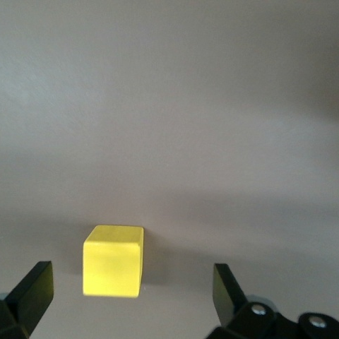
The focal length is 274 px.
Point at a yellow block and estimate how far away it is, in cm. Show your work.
Pixel: (113, 261)
Opposite edges: (111, 297), (114, 225)
Size in the image = sqrt((114 - 111)^2 + (297 - 225)^2) = 72 px
Actual size ≈ 6.5 cm
Distance from the camera = focal length * actual size / size in the image = 274 * 6.5 / 72 = 24.7 cm
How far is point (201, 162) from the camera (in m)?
0.269
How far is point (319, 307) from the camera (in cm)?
28.2
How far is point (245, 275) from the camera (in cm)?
28.1
